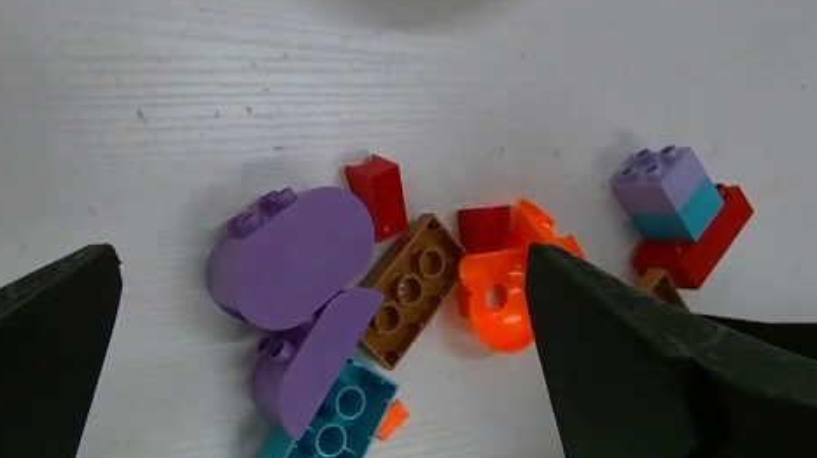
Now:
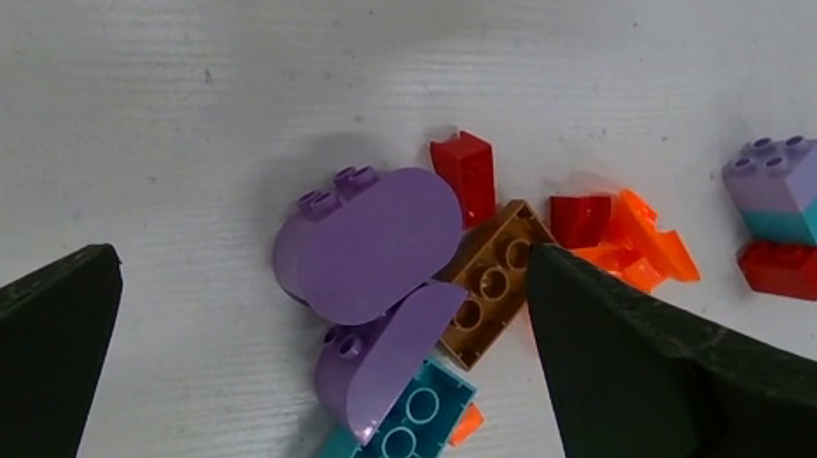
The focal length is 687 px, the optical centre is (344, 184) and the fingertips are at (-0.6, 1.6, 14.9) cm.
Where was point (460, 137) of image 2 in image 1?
[372, 159]
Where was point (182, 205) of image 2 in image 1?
[121, 232]
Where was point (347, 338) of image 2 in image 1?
[277, 344]
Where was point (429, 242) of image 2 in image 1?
[348, 253]
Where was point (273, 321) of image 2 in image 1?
[209, 335]
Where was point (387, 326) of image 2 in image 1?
[312, 329]
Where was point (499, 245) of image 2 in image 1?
[413, 254]
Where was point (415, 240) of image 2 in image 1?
[335, 251]
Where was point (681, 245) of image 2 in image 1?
[577, 247]
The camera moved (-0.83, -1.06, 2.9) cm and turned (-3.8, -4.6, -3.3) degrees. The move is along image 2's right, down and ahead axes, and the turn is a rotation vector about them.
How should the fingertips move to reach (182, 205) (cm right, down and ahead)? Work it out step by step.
In image 1: (121, 232)
Lens distortion: small
With the camera's turn undone = (121, 232) rotated by (3.8, 4.6, 3.3) degrees = (180, 175)
Shift in y = 175 − 205 = -30 px
Pixels from centre = 175 − 184 = -9 px
Depth = (focal length × move down − pixels from centre × move ahead) ÷ shift = (687 × (-1.06) − (-9) × 2.9) ÷ (-30) = (-728.22 − (-26.1)) ÷ (-30) = -702.12 ÷ (-30) = 23.4 cm
Right of the camera = (x − centre x) × depth ÷ focal length = (182 − 344) × 23.4 ÷ 687 = -5.5 cm
Down from the camera = (y − centre y) × depth ÷ focal length = (205 − 184) × 23.4 ÷ 687 = 0.7 cm
Offset = (right, down, depth) − fingertips = (-5.5, 0.7, 23.4) − (-0.6, 1.6, 14.9) = (-4.9, -0.9, 8.5) cm
Is that point where the fingertips would close? no
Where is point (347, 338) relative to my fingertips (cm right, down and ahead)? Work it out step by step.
In image 1: (277, 344)
Lens distortion: small
With the camera's turn undone = (277, 344) rotated by (3.8, 4.6, 3.3) degrees = (325, 293)
Shift in y = 293 − 338 = -45 px
Pixels from centre = 293 − 184 = 109 px
Depth = (focal length × move down − pixels from centre × move ahead) ÷ shift = (687 × (-1.06) − 109 × 2.9) ÷ (-45) = (-728.22 − 316.1) ÷ (-45) = -1044.32 ÷ (-45) = 23.2 cm
Right of the camera = (x − centre x) × depth ÷ focal length = (347 − 344) × 23.2 ÷ 687 = 0.1 cm
Down from the camera = (y − centre y) × depth ÷ focal length = (338 − 184) × 23.2 ÷ 687 = 5.2 cm
Offset = (right, down, depth) − fingertips = (0.1, 5.2, 23.2) − (-0.6, 1.6, 14.9) = (0.7, 3.6, 8.3) cm
Is that point where the fingertips would close? no
